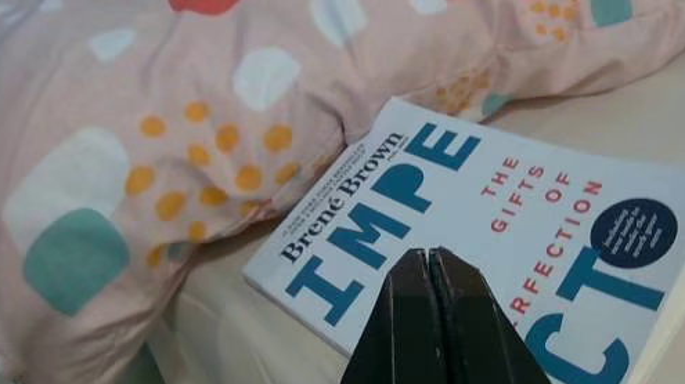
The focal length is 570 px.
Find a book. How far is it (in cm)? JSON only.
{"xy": [581, 239], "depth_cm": 25.0}
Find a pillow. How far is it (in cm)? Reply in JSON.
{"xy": [154, 87], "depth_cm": 30.2}
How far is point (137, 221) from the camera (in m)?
0.283
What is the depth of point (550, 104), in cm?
43.4
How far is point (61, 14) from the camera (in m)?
0.341
